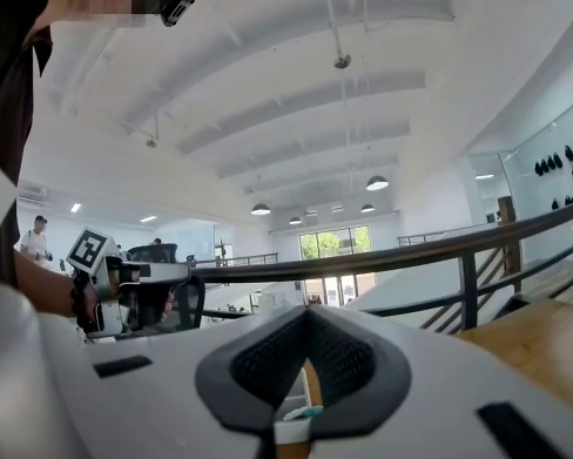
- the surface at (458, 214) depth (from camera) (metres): 2.50
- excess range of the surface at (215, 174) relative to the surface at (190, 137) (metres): 1.66
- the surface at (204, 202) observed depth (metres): 5.09
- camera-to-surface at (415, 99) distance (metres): 2.47
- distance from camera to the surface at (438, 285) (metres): 1.59
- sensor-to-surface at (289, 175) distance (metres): 5.54
